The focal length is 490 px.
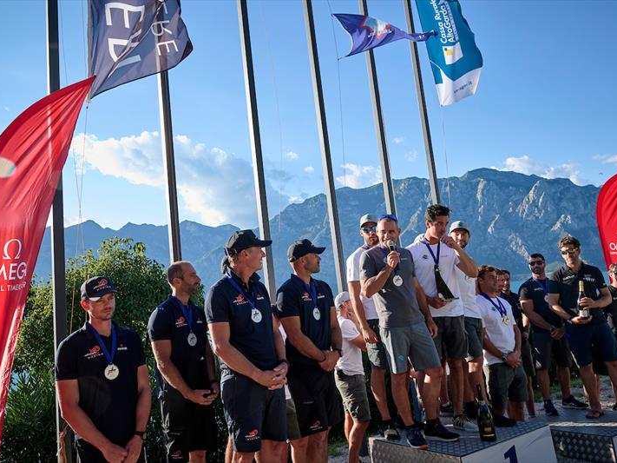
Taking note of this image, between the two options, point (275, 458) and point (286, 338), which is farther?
point (286, 338)

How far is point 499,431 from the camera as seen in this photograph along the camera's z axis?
4568 mm

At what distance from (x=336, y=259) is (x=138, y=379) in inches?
167

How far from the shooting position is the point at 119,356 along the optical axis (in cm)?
329

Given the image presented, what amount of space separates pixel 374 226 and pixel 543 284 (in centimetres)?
280

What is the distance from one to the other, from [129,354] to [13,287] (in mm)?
1262

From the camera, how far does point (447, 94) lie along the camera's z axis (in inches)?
345

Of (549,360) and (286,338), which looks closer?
(286,338)

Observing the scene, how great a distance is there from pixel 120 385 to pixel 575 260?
5.24 meters

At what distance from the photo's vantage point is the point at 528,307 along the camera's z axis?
21.3ft

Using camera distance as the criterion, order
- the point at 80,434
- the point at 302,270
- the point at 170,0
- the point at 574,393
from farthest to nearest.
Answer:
the point at 574,393 → the point at 170,0 → the point at 302,270 → the point at 80,434

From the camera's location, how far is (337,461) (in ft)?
19.2

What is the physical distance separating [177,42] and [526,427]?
5.36m

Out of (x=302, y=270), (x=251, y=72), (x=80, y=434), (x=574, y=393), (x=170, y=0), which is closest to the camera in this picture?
(x=80, y=434)

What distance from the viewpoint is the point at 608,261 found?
872 cm

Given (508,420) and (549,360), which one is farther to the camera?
(549,360)

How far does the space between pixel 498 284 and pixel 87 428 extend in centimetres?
481

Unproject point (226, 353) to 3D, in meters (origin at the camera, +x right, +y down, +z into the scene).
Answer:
(-0.55, 0.82, 3.29)

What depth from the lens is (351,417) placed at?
4.90 meters

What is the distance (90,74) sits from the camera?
4.84m

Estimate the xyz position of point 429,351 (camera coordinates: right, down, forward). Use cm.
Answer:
(109, 107, 437)

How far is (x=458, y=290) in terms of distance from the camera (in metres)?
5.03

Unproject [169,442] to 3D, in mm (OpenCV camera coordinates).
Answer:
(-1075, 1636, 3834)
